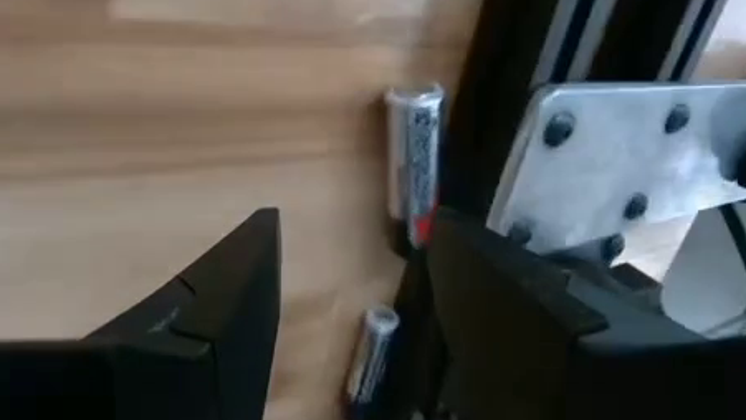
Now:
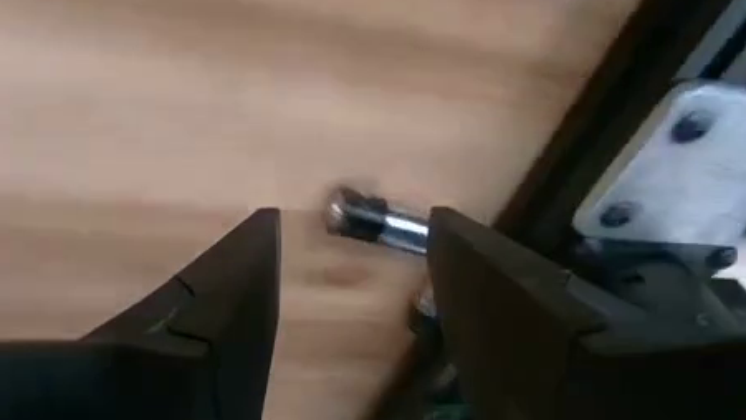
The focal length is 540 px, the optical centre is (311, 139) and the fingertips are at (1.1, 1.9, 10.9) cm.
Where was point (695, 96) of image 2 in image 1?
[553, 99]
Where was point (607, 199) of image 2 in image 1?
[508, 217]
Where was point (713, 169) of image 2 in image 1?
[585, 165]
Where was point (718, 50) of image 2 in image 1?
[559, 50]
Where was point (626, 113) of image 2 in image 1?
[499, 127]
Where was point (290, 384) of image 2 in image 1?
out of view
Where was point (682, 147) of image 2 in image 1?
[555, 152]
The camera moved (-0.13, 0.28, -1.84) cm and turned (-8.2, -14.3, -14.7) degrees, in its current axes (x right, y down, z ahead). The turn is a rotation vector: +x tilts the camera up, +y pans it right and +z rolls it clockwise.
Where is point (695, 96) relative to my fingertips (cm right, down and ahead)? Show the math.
Same point in image 1: (553, 99)
Lens distortion: small
Without the rotation = (553, 99) rotated by (8.2, 14.3, 14.7) degrees = (757, 101)
Parallax in x = 757 - 695 = 62 px
Pixels from centre = 757 - 311 = 446 px
Depth = (focal length * move right - pixels from centre * move ahead) / parallax = (540 * (-0.13) - 446 * (-1.84)) / 62 = (-70.2 - (-820.64)) / 62 = 750.44 / 62 = 12.1 cm
Right of the camera = (x - centre x) * depth / focal length = (695 - 311) * 12.1 / 540 = 8.6 cm
Down from the camera = (y - centre y) * depth / focal length = (96 - 139) * 12.1 / 540 = -1.0 cm
Offset = (right, down, depth) - fingertips = (8.6, -1.0, 12.1) - (1.1, 1.9, 10.9) = (7.5, -2.9, 1.2) cm
Between the fingers? no
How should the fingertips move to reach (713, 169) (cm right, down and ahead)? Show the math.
Same point in image 1: (585, 165)
Lens distortion: small
Without the rotation = (585, 165) rotated by (8.2, 14.3, 14.7) degrees = (770, 186)
Parallax in x = 770 - 713 = 57 px
Pixels from centre = 770 - 311 = 459 px
Depth = (focal length * move right - pixels from centre * move ahead) / parallax = (540 * (-0.13) - 459 * (-1.84)) / 57 = (-70.2 - (-844.56)) / 57 = 774.36 / 57 = 13.6 cm
Right of the camera ≈ 10.3 cm
Down from the camera ≈ 0.8 cm
Offset = (right, down, depth) - fingertips = (10.3, 0.8, 13.6) - (1.1, 1.9, 10.9) = (9.2, -1.1, 2.7) cm
Between the fingers? no
